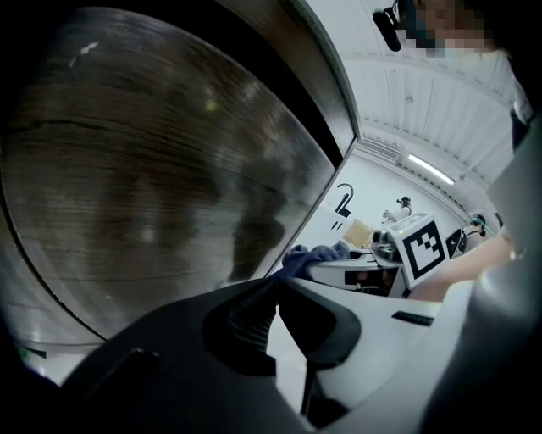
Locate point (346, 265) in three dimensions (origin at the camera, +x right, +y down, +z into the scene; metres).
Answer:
(0.094, 0.063, 0.144)

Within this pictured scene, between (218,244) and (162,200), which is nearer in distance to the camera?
(162,200)

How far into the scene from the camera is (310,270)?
0.560 feet

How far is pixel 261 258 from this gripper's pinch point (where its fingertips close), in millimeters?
117

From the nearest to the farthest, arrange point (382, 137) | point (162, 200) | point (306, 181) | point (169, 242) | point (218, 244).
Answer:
point (162, 200)
point (169, 242)
point (218, 244)
point (306, 181)
point (382, 137)

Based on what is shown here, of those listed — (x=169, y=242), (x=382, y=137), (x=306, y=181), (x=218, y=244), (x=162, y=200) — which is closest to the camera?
(x=162, y=200)

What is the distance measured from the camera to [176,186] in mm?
78

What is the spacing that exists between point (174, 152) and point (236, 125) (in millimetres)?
46

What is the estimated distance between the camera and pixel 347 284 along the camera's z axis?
14.2cm

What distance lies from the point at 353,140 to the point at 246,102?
0.207 meters

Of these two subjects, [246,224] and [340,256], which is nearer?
[246,224]

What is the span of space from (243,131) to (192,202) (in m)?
0.068

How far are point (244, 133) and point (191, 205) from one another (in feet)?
0.230

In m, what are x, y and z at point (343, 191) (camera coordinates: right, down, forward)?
(2.135, -0.770, 3.575)

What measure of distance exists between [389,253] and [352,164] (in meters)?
4.687

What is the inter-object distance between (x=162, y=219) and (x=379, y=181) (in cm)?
459.7

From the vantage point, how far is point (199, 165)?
81mm

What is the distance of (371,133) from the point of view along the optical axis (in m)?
2.602

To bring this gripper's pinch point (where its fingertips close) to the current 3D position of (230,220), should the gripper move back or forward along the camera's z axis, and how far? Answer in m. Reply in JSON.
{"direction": "forward", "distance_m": 0.020}

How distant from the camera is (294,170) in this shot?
146 mm

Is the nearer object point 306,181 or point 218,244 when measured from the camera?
point 218,244

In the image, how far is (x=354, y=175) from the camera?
11.992 feet

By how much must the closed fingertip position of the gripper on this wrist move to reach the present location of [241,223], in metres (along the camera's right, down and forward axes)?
(-0.043, -0.046, 0.033)

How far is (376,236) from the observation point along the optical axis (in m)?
0.168

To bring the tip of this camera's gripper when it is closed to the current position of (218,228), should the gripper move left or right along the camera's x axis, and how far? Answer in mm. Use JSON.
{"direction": "left", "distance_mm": 63}

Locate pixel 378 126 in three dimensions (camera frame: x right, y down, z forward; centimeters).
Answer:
(245.9, -210.4, 212.6)

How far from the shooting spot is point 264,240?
0.636 feet
